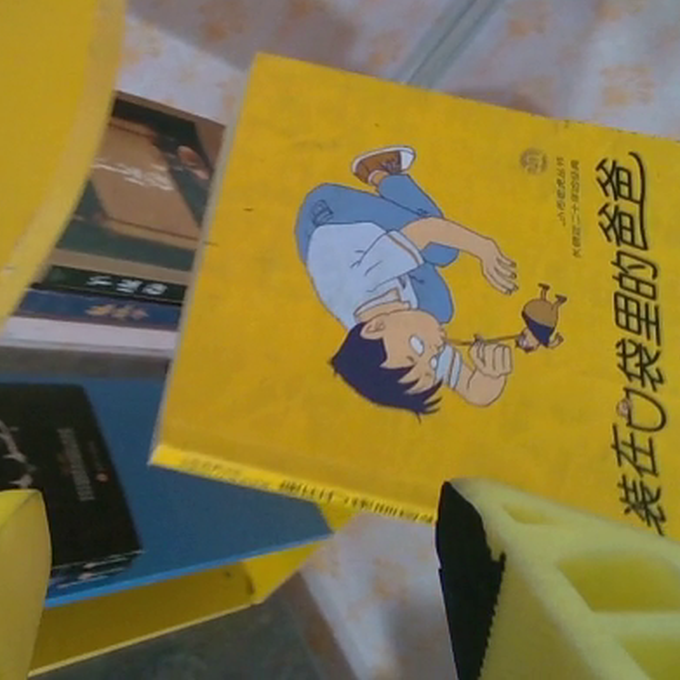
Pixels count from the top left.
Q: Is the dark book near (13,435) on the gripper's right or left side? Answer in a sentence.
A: Relative to the gripper, the dark book near (13,435) is on the left.
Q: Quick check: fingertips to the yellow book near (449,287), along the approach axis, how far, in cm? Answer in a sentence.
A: Ignoring sideways offset, the yellow book near (449,287) is ahead of the fingertips along the gripper's axis by 13.1 centimetres.
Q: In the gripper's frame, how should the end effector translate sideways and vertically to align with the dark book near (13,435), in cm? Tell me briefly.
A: It's 17.1 centimetres to the left and 25.3 centimetres down.
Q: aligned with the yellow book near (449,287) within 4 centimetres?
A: No
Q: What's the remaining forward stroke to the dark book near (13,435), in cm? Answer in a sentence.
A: To be level with the dark book near (13,435), the gripper must still advance 31.6 centimetres.
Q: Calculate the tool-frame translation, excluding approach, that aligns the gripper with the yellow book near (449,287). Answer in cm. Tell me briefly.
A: It's 6.5 centimetres to the right and 3.3 centimetres down.
